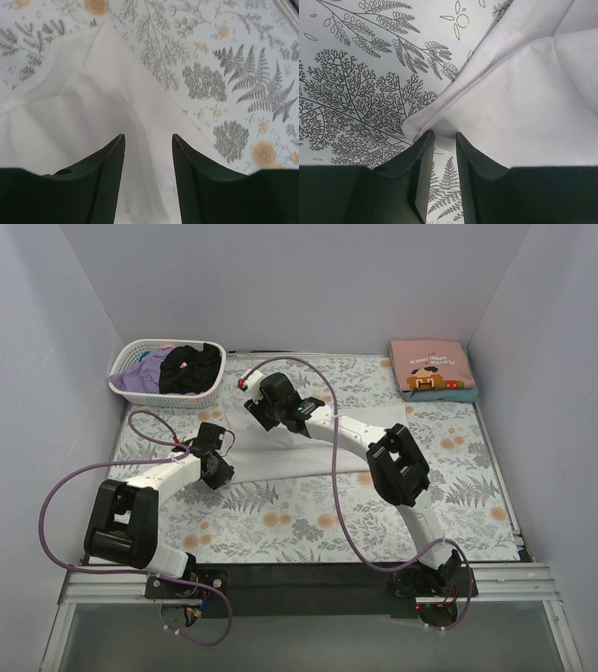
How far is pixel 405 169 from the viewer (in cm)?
7.3

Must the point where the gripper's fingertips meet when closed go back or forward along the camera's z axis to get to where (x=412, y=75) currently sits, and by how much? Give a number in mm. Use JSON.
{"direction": "back", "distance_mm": 23}

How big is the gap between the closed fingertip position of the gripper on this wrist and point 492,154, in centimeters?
6.2

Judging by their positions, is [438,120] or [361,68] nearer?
[361,68]

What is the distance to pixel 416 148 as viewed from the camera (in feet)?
0.34

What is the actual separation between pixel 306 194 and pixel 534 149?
20.0 cm

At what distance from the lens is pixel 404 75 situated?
0.12 metres

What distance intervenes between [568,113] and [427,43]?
15.2 centimetres

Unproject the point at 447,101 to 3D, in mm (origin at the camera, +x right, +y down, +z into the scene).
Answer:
(2, -10, 141)

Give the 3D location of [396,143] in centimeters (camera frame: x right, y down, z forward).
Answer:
(-4.0, 2.5, 15.0)

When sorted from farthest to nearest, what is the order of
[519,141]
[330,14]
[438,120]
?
[519,141] → [438,120] → [330,14]

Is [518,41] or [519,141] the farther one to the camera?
[519,141]

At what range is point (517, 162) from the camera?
0.19 meters

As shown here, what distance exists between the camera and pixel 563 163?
213mm

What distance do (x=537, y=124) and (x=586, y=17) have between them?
9.3cm

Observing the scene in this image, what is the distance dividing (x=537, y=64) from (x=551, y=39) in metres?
0.02

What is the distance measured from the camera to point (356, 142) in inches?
5.56

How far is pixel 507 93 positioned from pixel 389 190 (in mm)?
128

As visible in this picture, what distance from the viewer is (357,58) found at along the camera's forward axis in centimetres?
11.4

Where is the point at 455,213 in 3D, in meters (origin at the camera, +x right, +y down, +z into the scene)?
(0.012, 0.117, 0.214)

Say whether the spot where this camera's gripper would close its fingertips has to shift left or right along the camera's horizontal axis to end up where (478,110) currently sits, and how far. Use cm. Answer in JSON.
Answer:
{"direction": "right", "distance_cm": 2.9}

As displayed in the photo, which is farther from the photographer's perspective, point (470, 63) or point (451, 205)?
point (451, 205)

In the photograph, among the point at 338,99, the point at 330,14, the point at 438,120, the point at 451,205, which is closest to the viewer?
the point at 330,14

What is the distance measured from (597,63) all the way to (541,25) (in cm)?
6.7

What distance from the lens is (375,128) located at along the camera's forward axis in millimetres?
139

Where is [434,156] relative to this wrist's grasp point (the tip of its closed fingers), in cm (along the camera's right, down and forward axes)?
(-0.8, 2.1, 1.6)

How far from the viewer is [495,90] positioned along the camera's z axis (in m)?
0.15
